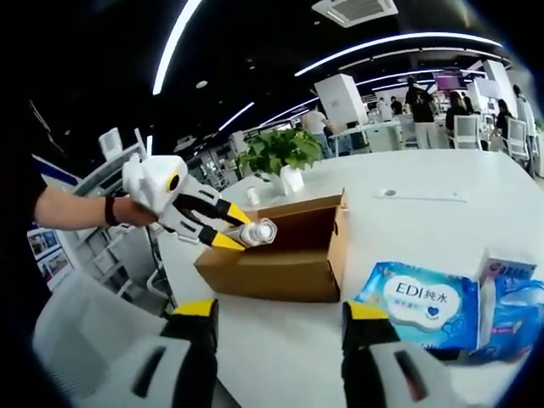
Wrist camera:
(1) Give an estimate of the distance between the spot at (x=380, y=251) and the spot at (x=340, y=79). In centimeters, please. Use a full sentence.
Solution: The 3D distance between the spot at (x=380, y=251) and the spot at (x=340, y=79) comes to 581 cm.
(2) Give an estimate of the distance between the spot at (x=328, y=78) and the spot at (x=219, y=161). In centimeters, please. Use a full sentence.
Solution: The 3D distance between the spot at (x=328, y=78) and the spot at (x=219, y=161) comes to 443 cm.
(3) Give an estimate of the distance between the spot at (x=356, y=193) and the spot at (x=355, y=318). In centimeters, please. Use a full sentence.
Solution: The 3D distance between the spot at (x=356, y=193) and the spot at (x=355, y=318) comes to 54 cm.
(4) Tell me the distance from the camera to the spot at (x=380, y=251). In centimeters, please. Use a full sentence.
Solution: The spot at (x=380, y=251) sits 30 cm from the camera.
(5) From this vantage point, how far off is the spot at (x=356, y=193)? In centimeters, please. Use a full sentence.
Solution: In this image, the depth of the spot at (x=356, y=193) is roughly 55 cm.
(6) How much further away from here is the spot at (x=219, y=161) than the spot at (x=246, y=104)? In centimeters, please. Use a full sentence.
Solution: Relative to the camera, the spot at (x=219, y=161) is deeper than the spot at (x=246, y=104) by 96 cm.
(7) Compute the depth of the spot at (x=340, y=79) in camera coordinates. In centimeters, please. Use a full sentence.
Solution: The spot at (x=340, y=79) sits 393 cm from the camera.
(8) Give me the depth of the spot at (x=328, y=78). In centimeters, please. Use a full sentence.
Solution: The spot at (x=328, y=78) sits 412 cm from the camera.
